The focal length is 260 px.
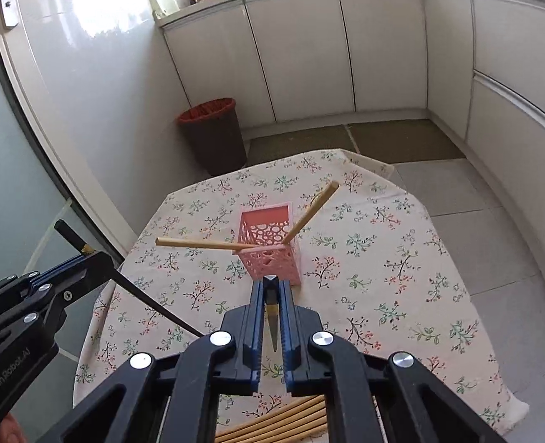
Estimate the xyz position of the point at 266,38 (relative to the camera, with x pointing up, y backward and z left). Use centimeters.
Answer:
(80.2, -92.3, 2.4)

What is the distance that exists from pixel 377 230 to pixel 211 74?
106.4 cm

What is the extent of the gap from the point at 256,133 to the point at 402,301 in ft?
3.843

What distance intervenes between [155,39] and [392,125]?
121.4cm

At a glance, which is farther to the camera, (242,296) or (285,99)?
(285,99)

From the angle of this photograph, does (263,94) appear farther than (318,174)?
Yes

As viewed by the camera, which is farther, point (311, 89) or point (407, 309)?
point (311, 89)

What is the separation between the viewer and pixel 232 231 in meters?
0.490

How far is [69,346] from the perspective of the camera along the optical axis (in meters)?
0.306

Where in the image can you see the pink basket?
(272,242)

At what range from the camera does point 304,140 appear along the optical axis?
120.0 cm

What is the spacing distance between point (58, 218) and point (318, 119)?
1.189 meters

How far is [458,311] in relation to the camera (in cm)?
27.1

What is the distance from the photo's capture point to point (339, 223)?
1.448 ft

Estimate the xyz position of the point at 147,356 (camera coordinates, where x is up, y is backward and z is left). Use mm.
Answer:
(-43, -68, 40)

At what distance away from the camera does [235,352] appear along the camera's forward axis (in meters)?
0.076

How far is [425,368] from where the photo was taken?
0.196ft

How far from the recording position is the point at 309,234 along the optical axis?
1.436 ft
